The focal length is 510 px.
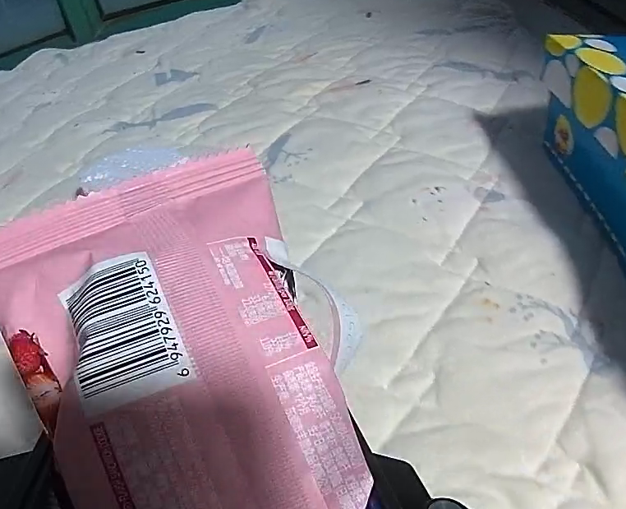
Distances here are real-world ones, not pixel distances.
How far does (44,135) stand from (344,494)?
455mm

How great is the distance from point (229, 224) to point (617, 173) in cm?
21.9

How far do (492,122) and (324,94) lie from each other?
0.453 ft

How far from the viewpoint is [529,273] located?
0.819ft

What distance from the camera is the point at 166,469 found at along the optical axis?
8.0 cm

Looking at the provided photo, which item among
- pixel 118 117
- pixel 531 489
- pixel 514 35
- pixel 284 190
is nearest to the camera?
pixel 531 489

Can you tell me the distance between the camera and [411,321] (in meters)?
0.24

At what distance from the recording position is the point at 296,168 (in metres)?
0.33

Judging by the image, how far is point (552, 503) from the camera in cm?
16.6

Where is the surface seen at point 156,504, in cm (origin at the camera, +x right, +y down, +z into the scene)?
(-2.6, 4.4, 7.8)

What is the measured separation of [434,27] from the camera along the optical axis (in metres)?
0.49

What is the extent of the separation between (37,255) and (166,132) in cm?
31.3

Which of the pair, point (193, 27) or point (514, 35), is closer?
point (514, 35)

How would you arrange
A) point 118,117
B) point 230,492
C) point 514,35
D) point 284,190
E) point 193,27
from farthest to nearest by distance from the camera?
1. point 193,27
2. point 514,35
3. point 118,117
4. point 284,190
5. point 230,492

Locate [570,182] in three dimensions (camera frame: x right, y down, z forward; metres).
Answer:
(0.167, -0.047, 0.293)

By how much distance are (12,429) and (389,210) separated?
9.34 inches

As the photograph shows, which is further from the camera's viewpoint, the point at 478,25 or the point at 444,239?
the point at 478,25

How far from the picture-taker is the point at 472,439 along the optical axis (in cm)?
19.1

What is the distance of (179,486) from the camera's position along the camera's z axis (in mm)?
80

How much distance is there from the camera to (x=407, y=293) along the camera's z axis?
250 mm

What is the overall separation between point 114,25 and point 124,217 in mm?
654

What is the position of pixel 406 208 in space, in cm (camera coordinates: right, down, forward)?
(5.5, -2.7, 29.4)

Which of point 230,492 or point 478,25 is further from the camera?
point 478,25
